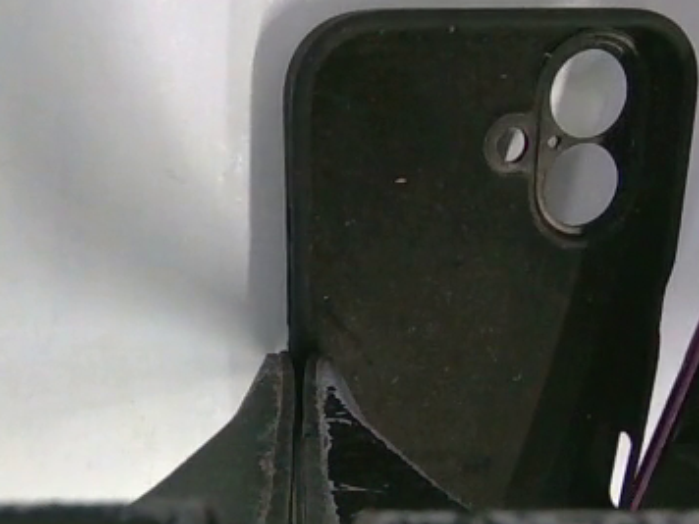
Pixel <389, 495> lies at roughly 8.4 cm from the camera.
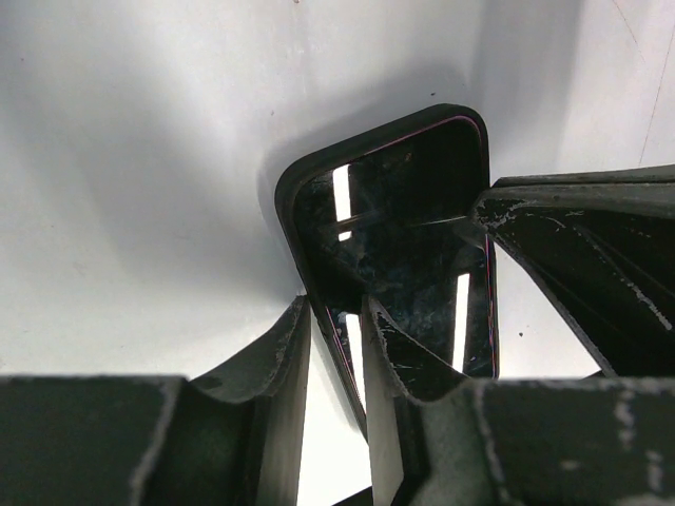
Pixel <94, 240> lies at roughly 11.6 cm from the camera.
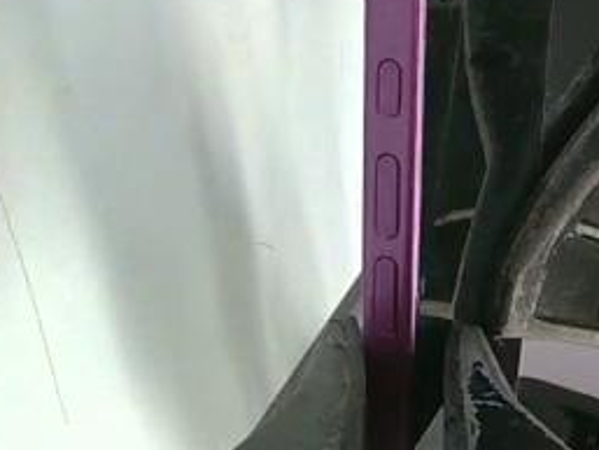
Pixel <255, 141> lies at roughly 41.2 cm from the camera.
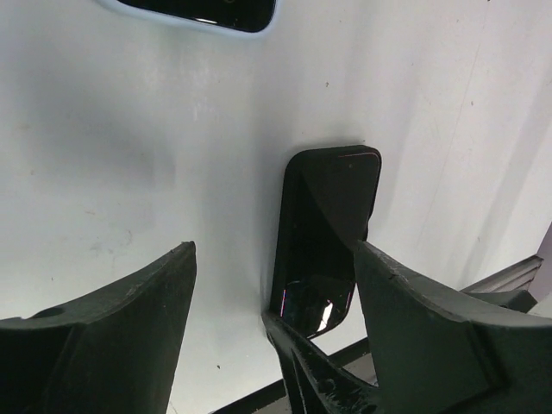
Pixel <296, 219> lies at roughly 20.7 cm from the camera.
